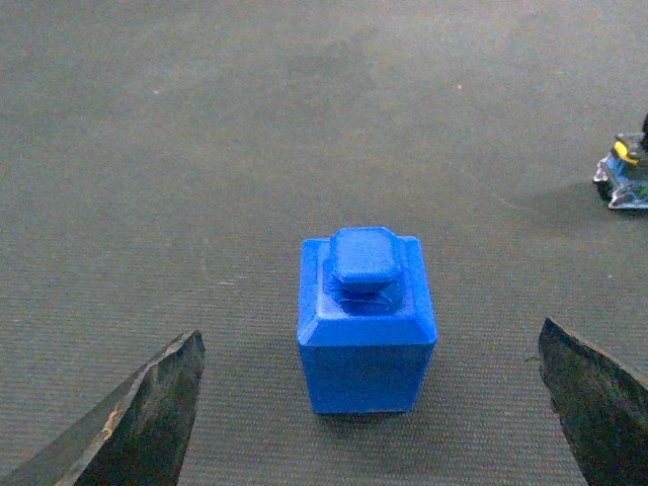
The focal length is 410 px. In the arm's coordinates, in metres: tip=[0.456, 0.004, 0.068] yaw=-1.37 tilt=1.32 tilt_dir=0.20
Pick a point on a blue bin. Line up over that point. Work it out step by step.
Blue bin: at (366, 323)
Where the gripper would land: (361, 470)
Gap right in the image: about 0.000 m
Gap up in the image: about 0.021 m
Image right, in the arm's axes = (cos(yaw), sin(yaw)) = (cos(-1.37), sin(-1.37)) = (0.199, -0.980)
Image up, in the arm's axes = (-sin(yaw), cos(yaw)) = (0.980, 0.199)
Move = gap right * image right + gap up * image up = 0.000 * (0.199, -0.980) + 0.021 * (0.980, 0.199) = (0.021, 0.004) m
New position = tip + move = (0.456, 0.004) + (0.021, 0.004) = (0.477, 0.008) m
Distance to move = sqrt(0.021^2 + 0.004^2) = 0.021 m
Already lined up (within 0.02 m)? 0.021 >= 0.02, so no
